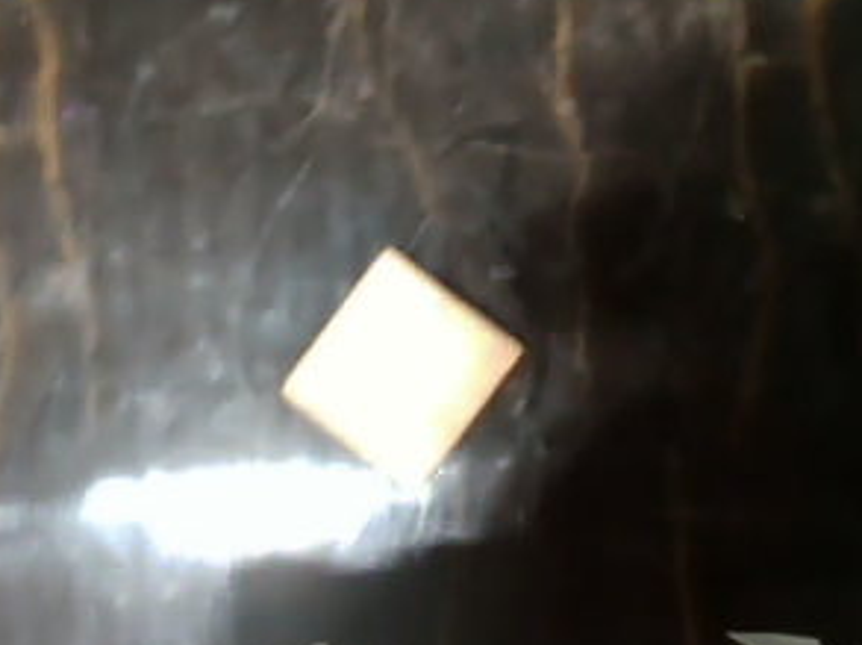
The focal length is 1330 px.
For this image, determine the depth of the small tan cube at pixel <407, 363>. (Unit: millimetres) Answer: 226 mm
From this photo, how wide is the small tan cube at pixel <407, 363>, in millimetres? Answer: 29 mm
